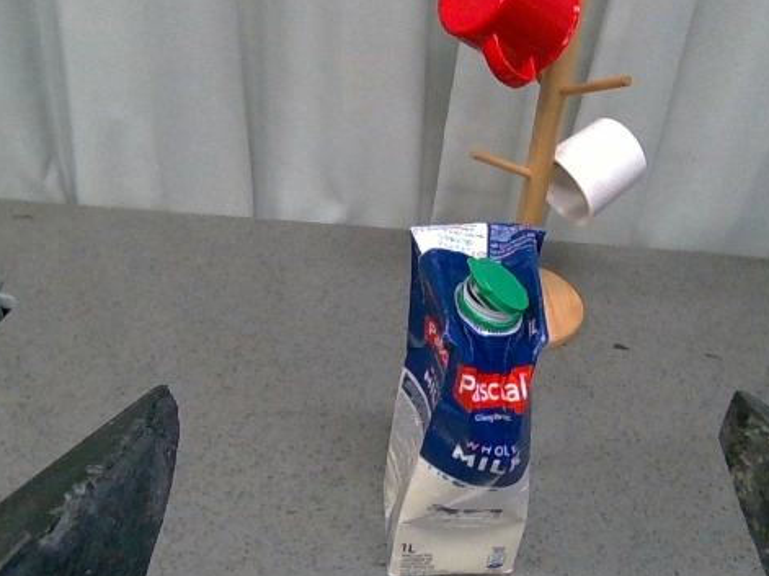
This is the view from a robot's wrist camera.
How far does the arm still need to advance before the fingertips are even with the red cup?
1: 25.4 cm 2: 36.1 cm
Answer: 2
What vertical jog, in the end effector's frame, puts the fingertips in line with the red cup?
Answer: 1.9 cm up
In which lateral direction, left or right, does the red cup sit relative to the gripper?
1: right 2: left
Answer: 1
